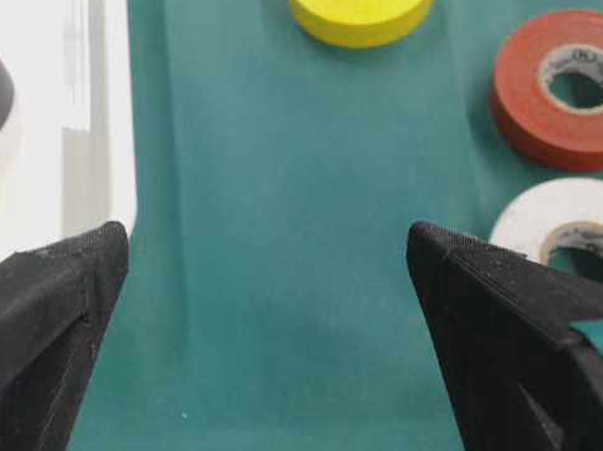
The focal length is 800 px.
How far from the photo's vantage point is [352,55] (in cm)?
38.5

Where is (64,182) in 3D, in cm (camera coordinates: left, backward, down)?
(10.9, -36.1, -2.0)

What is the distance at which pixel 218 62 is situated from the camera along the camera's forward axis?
1.267 feet

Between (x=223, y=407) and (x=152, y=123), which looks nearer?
(x=223, y=407)

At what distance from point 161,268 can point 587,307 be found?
25.3 cm

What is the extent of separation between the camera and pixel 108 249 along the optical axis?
15.0 cm

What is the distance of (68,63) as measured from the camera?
1.276 feet

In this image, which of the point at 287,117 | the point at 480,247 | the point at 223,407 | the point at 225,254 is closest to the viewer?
the point at 480,247

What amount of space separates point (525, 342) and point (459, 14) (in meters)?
0.310

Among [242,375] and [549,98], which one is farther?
[549,98]

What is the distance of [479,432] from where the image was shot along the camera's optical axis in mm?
131

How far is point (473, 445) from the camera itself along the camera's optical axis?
133 mm

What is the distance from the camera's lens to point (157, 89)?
38.1 centimetres

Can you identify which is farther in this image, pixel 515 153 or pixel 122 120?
pixel 515 153

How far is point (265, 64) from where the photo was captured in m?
0.385

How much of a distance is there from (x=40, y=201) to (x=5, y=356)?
0.877ft

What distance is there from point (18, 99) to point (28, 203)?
0.058 m

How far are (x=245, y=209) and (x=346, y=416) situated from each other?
10.0cm

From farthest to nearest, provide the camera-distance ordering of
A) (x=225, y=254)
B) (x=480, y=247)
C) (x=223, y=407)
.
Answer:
1. (x=225, y=254)
2. (x=223, y=407)
3. (x=480, y=247)

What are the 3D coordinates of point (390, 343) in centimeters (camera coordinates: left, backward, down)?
(-3.6, -32.7, 4.8)

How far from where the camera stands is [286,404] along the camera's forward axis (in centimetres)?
31.8

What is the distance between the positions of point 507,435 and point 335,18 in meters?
0.276

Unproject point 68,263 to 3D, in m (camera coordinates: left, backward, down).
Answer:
(0.038, -0.129, 0.006)
